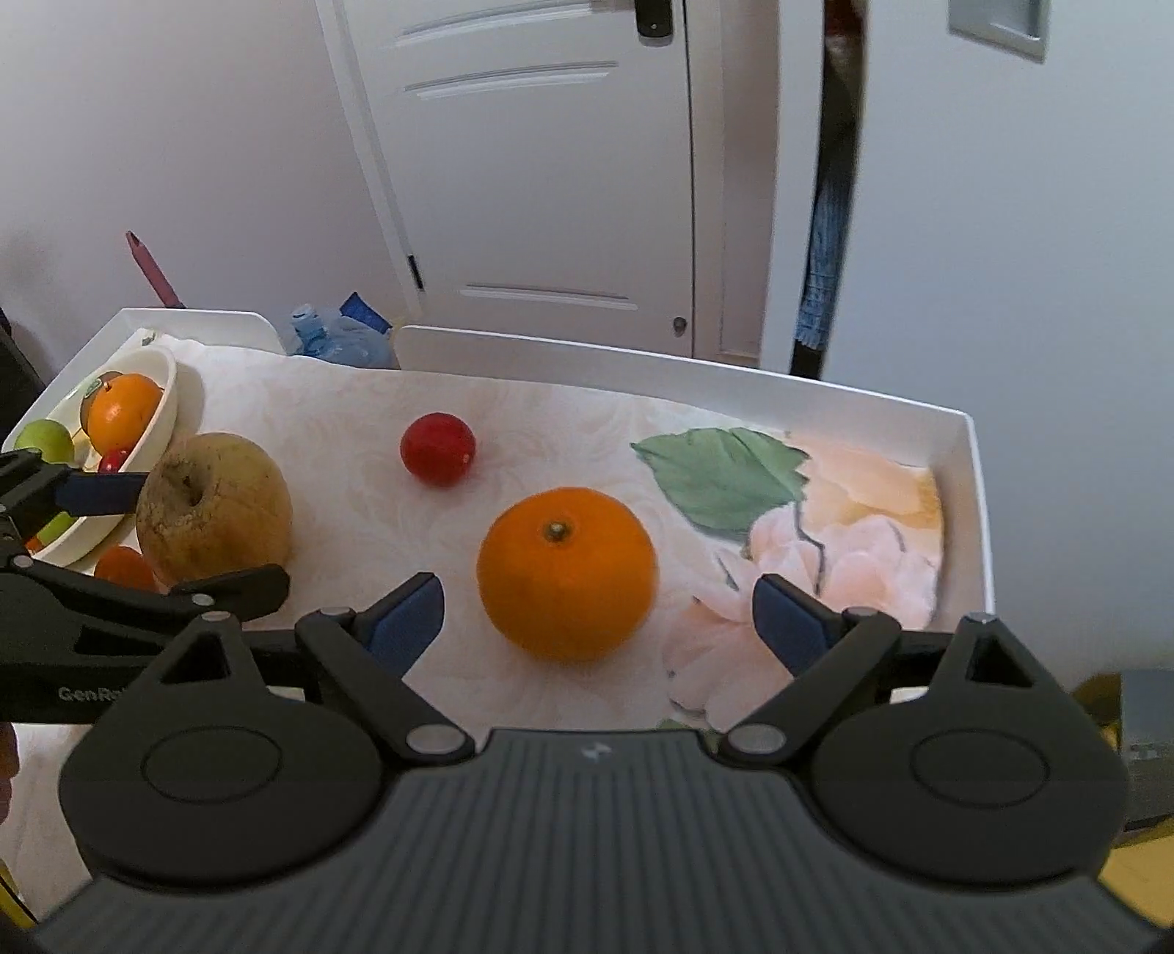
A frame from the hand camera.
The blue plastic bottle is at a depth of 0.960 m.
Relative to the camera, the orange at (569, 561) sits at a depth of 0.156 m.
Taking depth into account, the blue plastic bottle at (348, 343) and the orange at (569, 561) are 0.960 m apart.
The true width of the orange at (569, 561) is 0.056 m.
